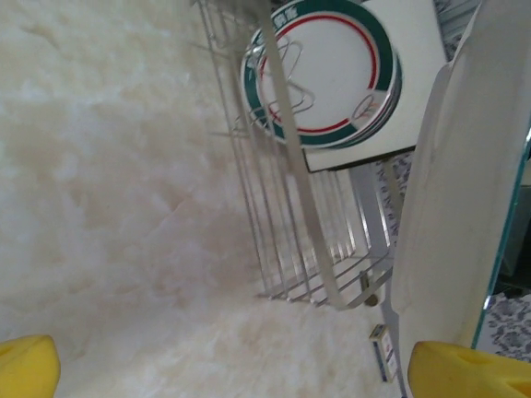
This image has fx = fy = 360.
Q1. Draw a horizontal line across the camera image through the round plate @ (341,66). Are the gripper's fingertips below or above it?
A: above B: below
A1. B

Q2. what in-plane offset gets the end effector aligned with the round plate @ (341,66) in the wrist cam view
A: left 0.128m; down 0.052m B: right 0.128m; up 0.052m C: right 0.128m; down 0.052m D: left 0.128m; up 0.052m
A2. B

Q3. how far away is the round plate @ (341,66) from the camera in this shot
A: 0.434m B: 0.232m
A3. A

